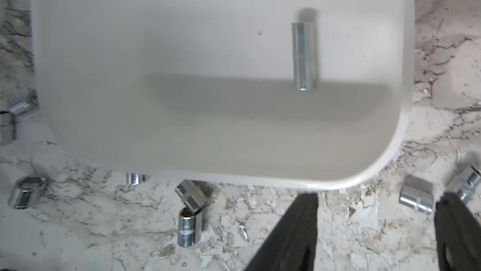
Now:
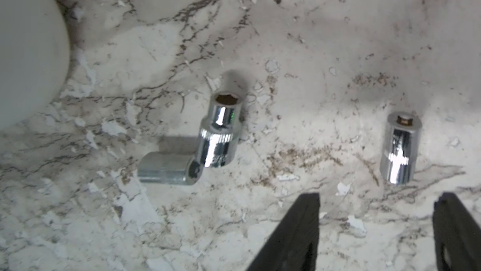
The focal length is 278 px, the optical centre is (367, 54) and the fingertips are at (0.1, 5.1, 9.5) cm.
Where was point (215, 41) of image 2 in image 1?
[473, 132]
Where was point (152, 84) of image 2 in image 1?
[420, 141]
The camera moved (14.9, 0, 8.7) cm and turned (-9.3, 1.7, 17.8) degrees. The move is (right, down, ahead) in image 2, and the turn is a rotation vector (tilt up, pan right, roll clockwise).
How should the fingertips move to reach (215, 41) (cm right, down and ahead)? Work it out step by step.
Match in image 1: (473, 132)
Lens distortion: small
Without the rotation = (473, 132) rotated by (9.3, -1.7, -17.8) degrees = (473, 52)
Shift in x = 473 - 215 = 258 px
Pixels from centre = 473 - 367 = 106 px
Depth = (focal length × move right - pixels from centre × move ahead) / shift = (278 × 14.9 - 106 × 8.7) / 258 = (4142.2 - 922.2) / 258 = 3220 / 258 = 12.5 cm
Right of the camera = (x - centre x) × depth / focal length = (215 - 367) × 12.5 / 278 = -6.8 cm
Down from the camera = (y - centre y) × depth / focal length = (41 - 54) × 12.5 / 278 = -0.6 cm
From the fingertips = (right, down, depth) - fingertips = (-6.8, -0.6, 12.5) - (0.1, 5.1, 9.5) = (-6.9, -5.7, 3.0) cm
If I closed now, would that point be between the fingertips? no
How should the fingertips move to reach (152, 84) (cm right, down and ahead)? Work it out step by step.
Match in image 1: (420, 141)
Lens distortion: small
Without the rotation = (420, 141) rotated by (9.3, -1.7, -17.8) degrees = (426, 76)
Shift in x = 426 - 152 = 274 px
Pixels from centre = 426 - 367 = 59 px
Depth = (focal length × move right - pixels from centre × move ahead) / shift = (278 × 14.9 - 59 × 8.7) / 274 = (4142.2 - 513.3) / 274 = 3628.9 / 274 = 13.2 cm
Right of the camera ≈ -10.3 cm
Down from the camera ≈ 1.3 cm
From the fingertips = (right, down, depth) - fingertips = (-10.3, 1.3, 13.2) - (0.1, 5.1, 9.5) = (-10.4, -3.8, 3.7) cm
If I closed now, would that point be between the fingertips? no
